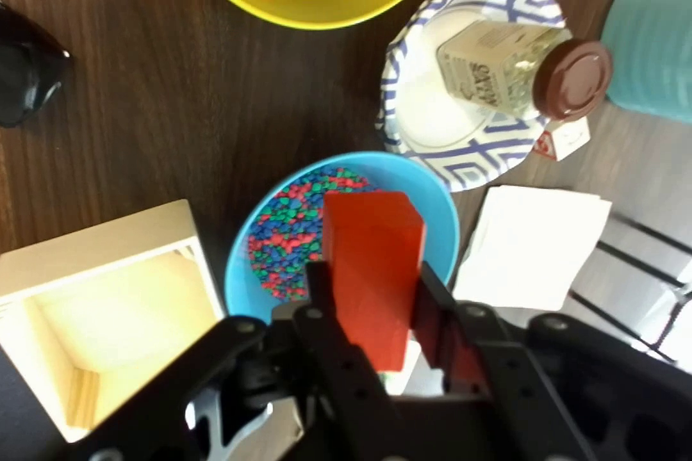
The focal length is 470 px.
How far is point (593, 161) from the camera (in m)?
0.45
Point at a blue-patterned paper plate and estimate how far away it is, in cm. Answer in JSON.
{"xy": [471, 143], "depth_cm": 38.2}
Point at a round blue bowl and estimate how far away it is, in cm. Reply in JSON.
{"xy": [394, 173], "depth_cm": 33.8}
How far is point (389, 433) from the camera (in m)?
0.08
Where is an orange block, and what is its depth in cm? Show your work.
Location: (374, 231)
Edge pixels: (332, 281), (416, 281)
Span in the image = 416 - 332 = 84 px
Physical span ~ 2.8 cm
Distance = focal length * physical span / span in the image = 470 * 2.8 / 84 = 15.7 cm
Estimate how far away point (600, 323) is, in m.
0.57
